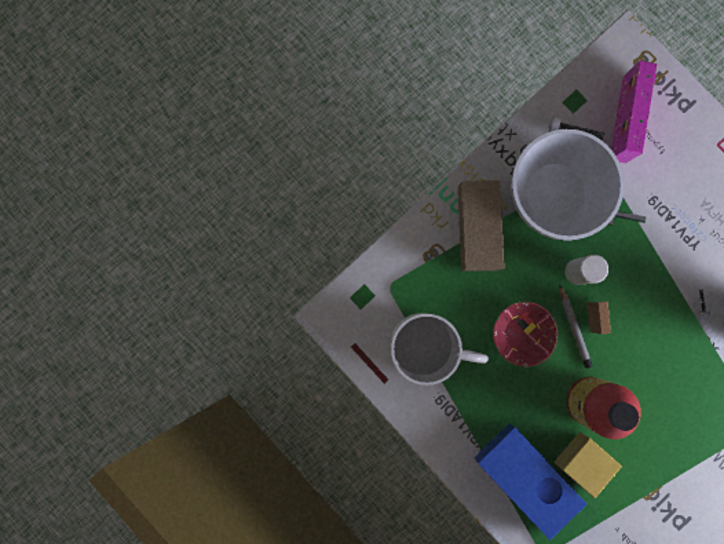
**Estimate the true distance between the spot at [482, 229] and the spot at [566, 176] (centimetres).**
14.2

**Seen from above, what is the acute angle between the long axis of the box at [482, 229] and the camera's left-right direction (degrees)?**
88

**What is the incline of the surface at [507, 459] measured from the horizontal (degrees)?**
0

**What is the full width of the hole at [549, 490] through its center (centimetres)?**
3.1

